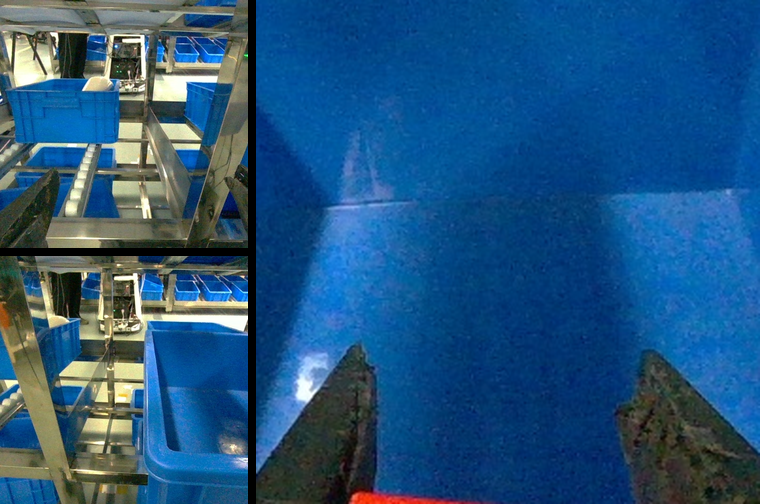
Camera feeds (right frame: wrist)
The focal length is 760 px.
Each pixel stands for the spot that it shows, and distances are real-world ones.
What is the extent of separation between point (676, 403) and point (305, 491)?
4.1 cm

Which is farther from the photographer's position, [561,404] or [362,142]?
[362,142]

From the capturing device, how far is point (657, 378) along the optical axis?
3.76 inches

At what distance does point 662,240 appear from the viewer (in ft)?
1.487

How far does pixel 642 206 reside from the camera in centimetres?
47.5

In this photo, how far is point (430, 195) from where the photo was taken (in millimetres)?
491

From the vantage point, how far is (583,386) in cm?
38.4

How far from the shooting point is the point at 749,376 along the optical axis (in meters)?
0.381

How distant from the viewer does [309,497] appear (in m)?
0.070

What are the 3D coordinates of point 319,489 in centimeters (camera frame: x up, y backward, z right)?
(-2.2, -7.1, -1.8)

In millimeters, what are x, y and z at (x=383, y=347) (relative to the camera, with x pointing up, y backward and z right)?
(-52, -408, -67)

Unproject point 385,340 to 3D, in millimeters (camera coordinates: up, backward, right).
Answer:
(-48, -413, -67)

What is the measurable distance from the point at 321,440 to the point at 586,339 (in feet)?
1.097

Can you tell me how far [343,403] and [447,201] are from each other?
1.352 ft

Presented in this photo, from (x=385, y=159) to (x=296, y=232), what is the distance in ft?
0.245

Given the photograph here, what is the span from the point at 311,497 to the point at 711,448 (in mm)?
40

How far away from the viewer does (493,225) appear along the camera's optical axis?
1.555 ft

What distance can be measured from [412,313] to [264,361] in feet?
0.277

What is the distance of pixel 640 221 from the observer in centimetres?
46.5
